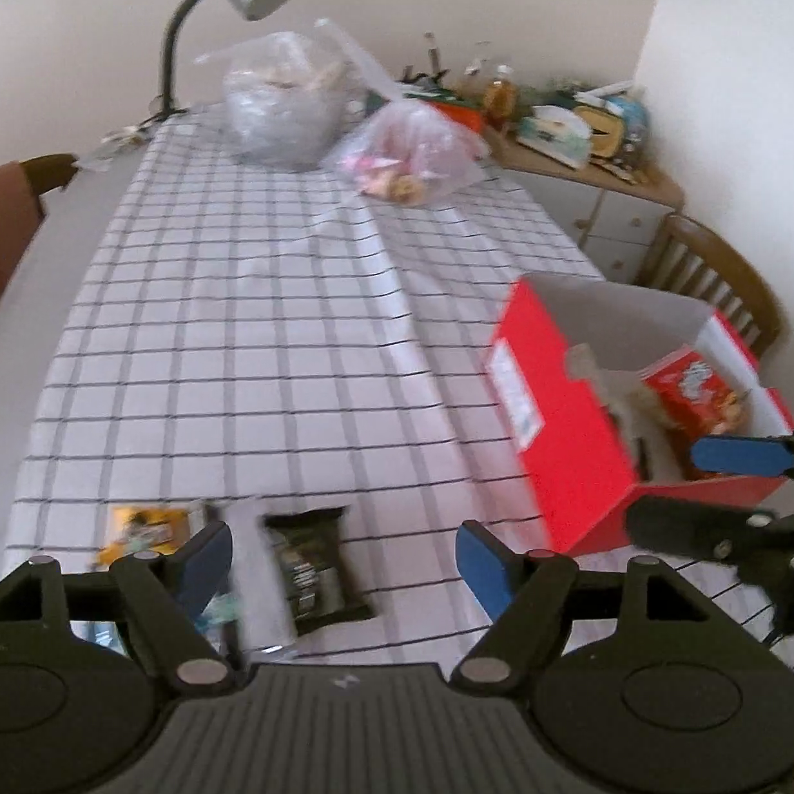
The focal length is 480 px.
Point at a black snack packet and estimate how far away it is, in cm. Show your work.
Pixel: (323, 593)
Edge pixels: (302, 512), (334, 622)
Span in the image = √((334 - 302)² + (622 - 512)²) = 115 px
Actual span ≈ 7.0 cm
Depth = focal length × actual span / span in the image = 480 × 7.0 / 115 = 29.2 cm
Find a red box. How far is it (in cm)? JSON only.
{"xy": [584, 480], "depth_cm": 29.3}
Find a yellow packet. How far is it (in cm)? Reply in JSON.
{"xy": [162, 530], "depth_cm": 28.0}
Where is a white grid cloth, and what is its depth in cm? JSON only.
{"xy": [280, 338], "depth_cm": 43.6}
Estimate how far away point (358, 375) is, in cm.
41.9
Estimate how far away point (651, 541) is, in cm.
13.1
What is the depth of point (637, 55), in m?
0.893
